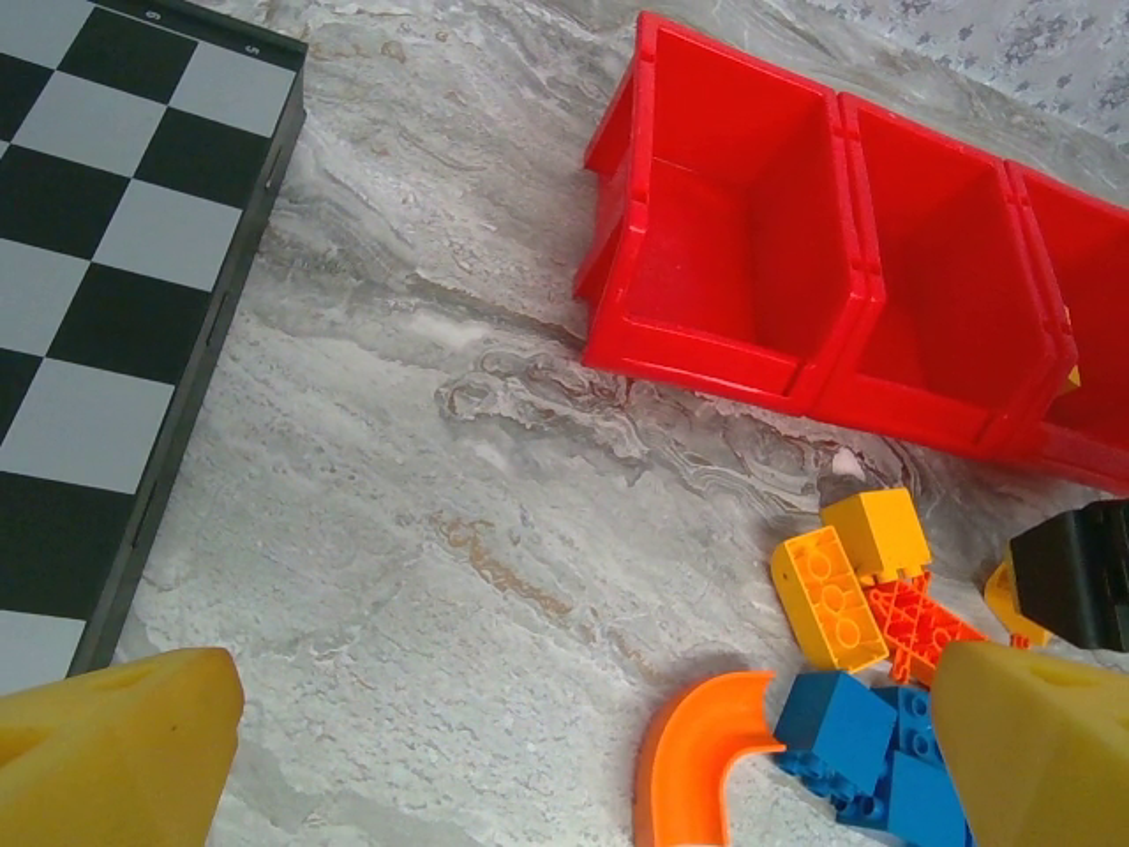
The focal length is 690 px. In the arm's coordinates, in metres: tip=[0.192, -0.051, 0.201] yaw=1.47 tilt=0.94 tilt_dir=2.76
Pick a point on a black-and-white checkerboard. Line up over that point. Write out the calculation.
Black-and-white checkerboard: at (150, 115)
Spot straight below the gripper: (402, 726)
Gap right in the picture ≈ -0.129 m
Gap up in the picture ≈ 0.220 m
Picture right, in the arm's axes = (cos(yaw), sin(yaw)) = (cos(1.47), sin(1.47)) = (0.101, 0.995)
Picture up, in the arm's axes = (-sin(yaw), cos(yaw)) = (-0.995, 0.101)
Move = gap right × picture right + gap up × picture up = -0.129 × (0.101, 0.995) + 0.220 × (-0.995, 0.101) = (-0.232, -0.106) m
New position = tip + move = (0.192, -0.051) + (-0.232, -0.106) = (-0.040, -0.157) m
Distance to move = √((-0.232)² + (-0.106)²) = 0.255 m
Lined up before moving (within 0.02 m)? 0.255 ≥ 0.02, so no
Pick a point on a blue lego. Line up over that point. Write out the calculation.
Blue lego: at (837, 727)
Spot straight below the gripper: (402, 726)
Gap right in the picture ≈ 0.172 m
Gap up in the picture ≈ -0.001 m
Picture right, in the arm's axes = (cos(yaw), sin(yaw)) = (cos(1.47), sin(1.47)) = (0.101, 0.995)
Picture up, in the arm's axes = (-sin(yaw), cos(yaw)) = (-0.995, 0.101)
Move = gap right × picture right + gap up × picture up = 0.172 × (0.101, 0.995) + (-0.001) × (-0.995, 0.101) = (0.018, 0.171) m
New position = tip + move = (0.192, -0.051) + (0.018, 0.171) = (0.210, 0.120) m
Distance to move = √(0.018² + 0.171²) = 0.172 m
Lined up before moving (within 0.02 m)? 0.172 ≥ 0.02, so no
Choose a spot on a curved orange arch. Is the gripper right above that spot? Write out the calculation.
Curved orange arch: at (711, 724)
Spot straight below the gripper: (402, 726)
Gap right in the picture ≈ 0.123 m
Gap up in the picture ≈ 0.001 m
Picture right, in the arm's axes = (cos(yaw), sin(yaw)) = (cos(1.47), sin(1.47)) = (0.101, 0.995)
Picture up, in the arm's axes = (-sin(yaw), cos(yaw)) = (-0.995, 0.101)
Move = gap right × picture right + gap up × picture up = 0.123 × (0.101, 0.995) + 0.001 × (-0.995, 0.101) = (0.011, 0.122) m
New position = tip + move = (0.192, -0.051) + (0.011, 0.122) = (0.203, 0.071) m
Distance to move = √(0.011² + 0.122²) = 0.122 m
Lined up (within 0.02 m)? 0.122 ≥ 0.02, so no
